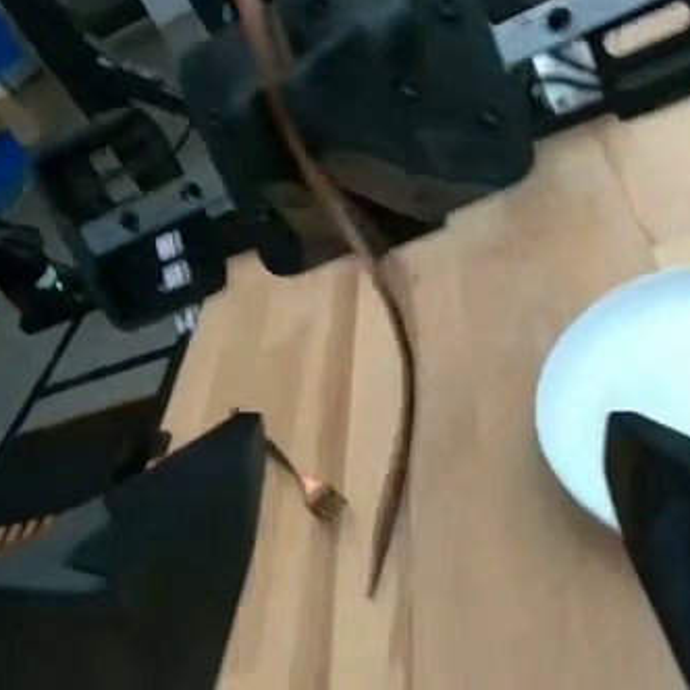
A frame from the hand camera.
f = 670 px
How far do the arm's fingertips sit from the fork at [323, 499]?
Around 340 millimetres.

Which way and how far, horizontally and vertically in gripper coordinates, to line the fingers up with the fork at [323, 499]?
Left by 45 millimetres, then down by 204 millimetres.

